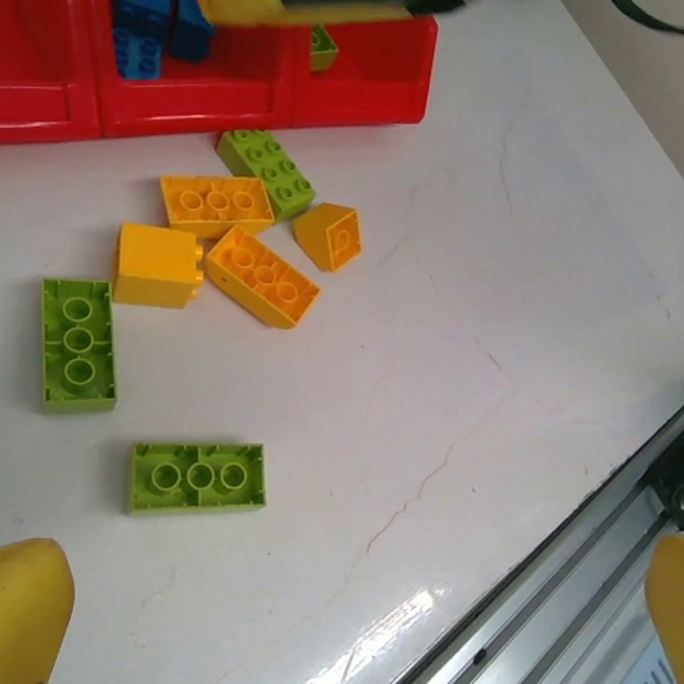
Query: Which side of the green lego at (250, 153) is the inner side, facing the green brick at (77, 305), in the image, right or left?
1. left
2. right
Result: 1
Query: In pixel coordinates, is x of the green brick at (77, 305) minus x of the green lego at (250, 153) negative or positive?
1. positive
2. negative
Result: 2
